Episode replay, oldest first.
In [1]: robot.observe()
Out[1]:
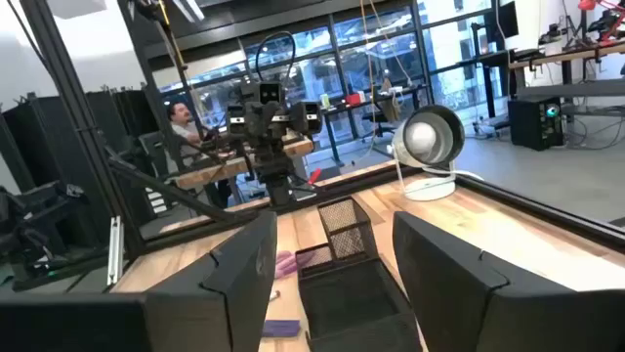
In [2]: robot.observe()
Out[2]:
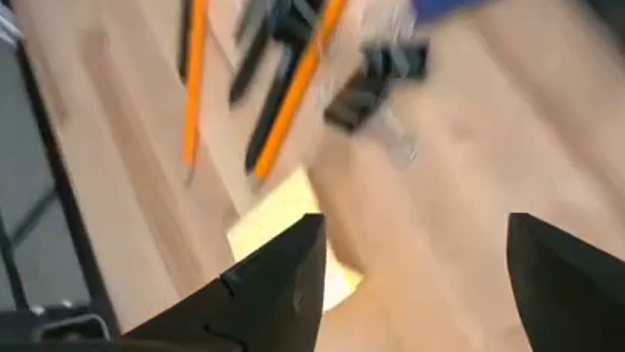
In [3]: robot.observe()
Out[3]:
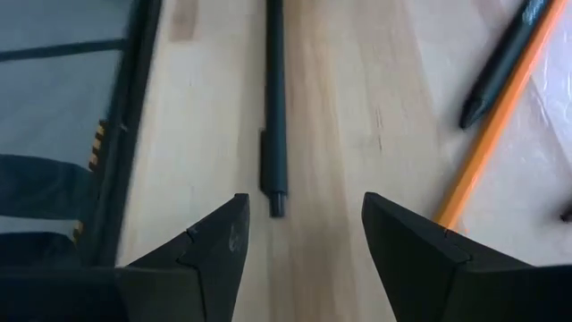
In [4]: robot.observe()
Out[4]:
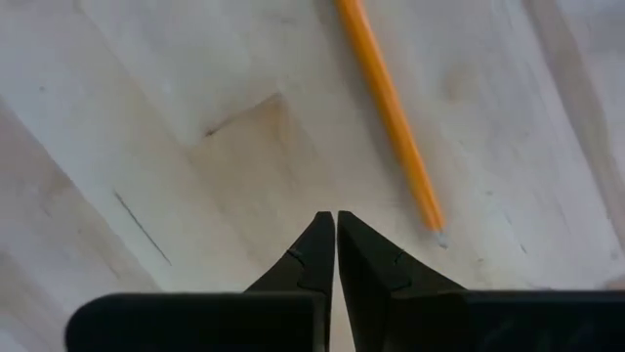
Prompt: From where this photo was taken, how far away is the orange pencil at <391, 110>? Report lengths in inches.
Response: 4.6 inches

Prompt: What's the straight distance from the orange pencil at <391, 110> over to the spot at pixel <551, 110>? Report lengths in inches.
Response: 2.4 inches

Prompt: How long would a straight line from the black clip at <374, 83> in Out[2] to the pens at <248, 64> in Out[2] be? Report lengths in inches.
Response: 3.6 inches

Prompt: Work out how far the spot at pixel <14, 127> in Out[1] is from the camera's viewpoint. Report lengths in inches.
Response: 73.4 inches

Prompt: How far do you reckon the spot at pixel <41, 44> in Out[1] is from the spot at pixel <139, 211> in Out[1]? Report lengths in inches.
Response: 15.5 inches

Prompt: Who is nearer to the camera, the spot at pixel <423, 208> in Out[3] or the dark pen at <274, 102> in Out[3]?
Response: the spot at pixel <423, 208> in Out[3]

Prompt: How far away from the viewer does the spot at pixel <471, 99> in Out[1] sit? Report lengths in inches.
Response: 163.5 inches

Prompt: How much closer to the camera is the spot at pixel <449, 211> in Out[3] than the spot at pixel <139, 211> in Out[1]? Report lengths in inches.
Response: 26.3 inches

